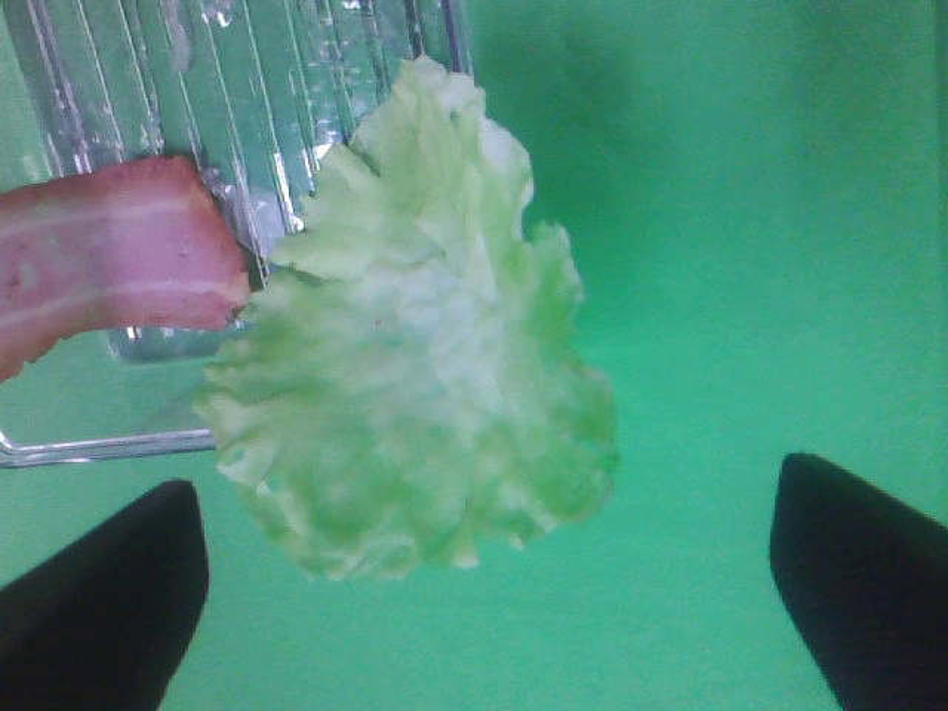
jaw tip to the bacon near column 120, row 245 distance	14.2 centimeters
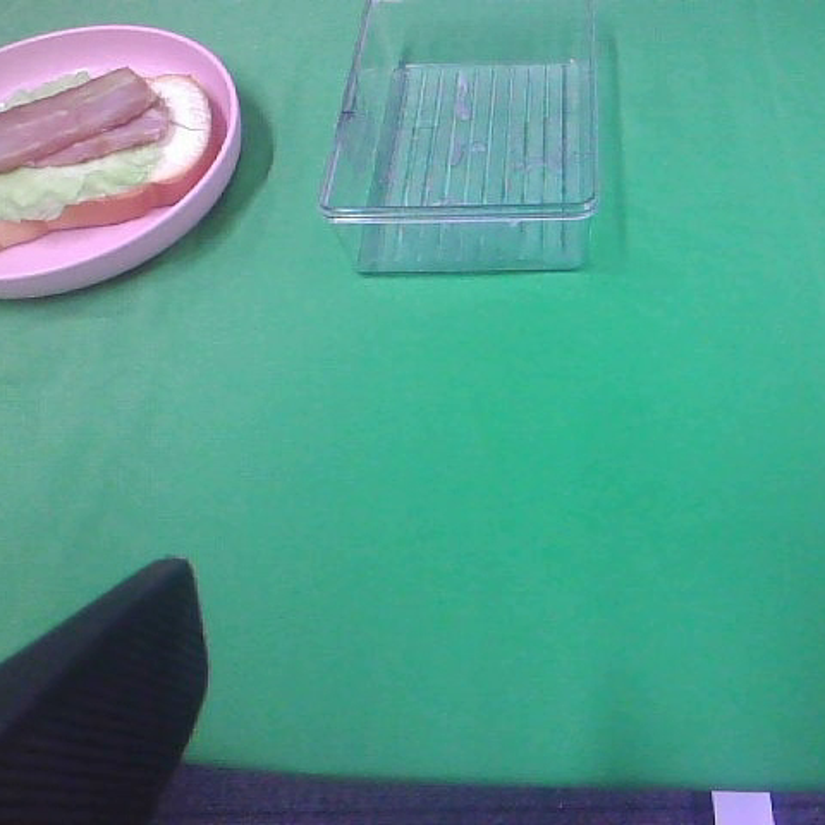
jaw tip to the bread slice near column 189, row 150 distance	42.3 centimeters
